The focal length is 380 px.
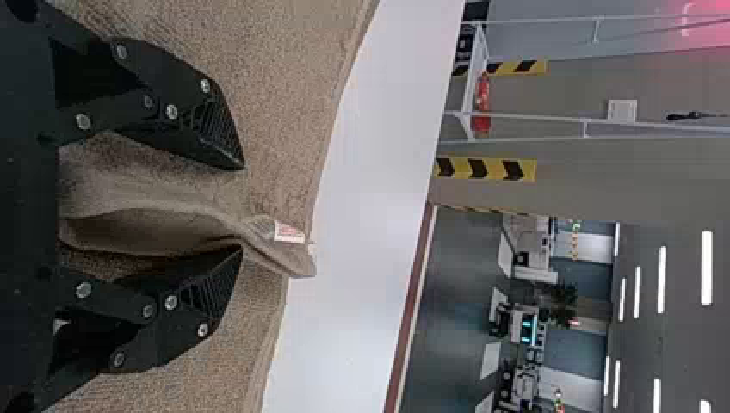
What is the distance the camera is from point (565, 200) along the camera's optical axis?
7.222 ft

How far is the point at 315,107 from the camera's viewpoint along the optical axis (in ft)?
0.834

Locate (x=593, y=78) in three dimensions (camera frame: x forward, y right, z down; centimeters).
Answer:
(196.2, 117.7, -67.1)

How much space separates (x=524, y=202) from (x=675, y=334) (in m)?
5.604

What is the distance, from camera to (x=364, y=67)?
0.325 meters

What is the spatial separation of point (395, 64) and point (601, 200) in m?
2.130

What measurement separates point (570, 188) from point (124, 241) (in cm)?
220.7

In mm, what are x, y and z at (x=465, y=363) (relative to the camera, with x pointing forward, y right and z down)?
(4766, 1217, 2037)

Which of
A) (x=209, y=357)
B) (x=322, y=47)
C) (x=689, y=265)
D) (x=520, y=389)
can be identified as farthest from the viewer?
(x=520, y=389)

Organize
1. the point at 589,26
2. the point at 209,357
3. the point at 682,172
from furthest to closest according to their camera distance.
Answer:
the point at 589,26 → the point at 682,172 → the point at 209,357

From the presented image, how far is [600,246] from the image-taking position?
444.99 inches

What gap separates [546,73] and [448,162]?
0.731 metres

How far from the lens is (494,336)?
6598 millimetres

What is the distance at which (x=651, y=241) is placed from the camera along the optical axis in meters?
7.796

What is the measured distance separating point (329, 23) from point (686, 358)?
23.758 ft

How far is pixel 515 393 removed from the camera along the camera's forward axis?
26.296ft

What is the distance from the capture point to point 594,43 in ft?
6.519

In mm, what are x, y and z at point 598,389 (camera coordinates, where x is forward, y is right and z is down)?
(10440, 6420, 5217)

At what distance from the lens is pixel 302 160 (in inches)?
9.79

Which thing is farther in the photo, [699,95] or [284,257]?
[699,95]

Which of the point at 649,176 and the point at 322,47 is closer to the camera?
the point at 322,47

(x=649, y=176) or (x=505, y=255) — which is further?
(x=505, y=255)

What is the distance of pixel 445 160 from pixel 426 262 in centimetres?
111.4
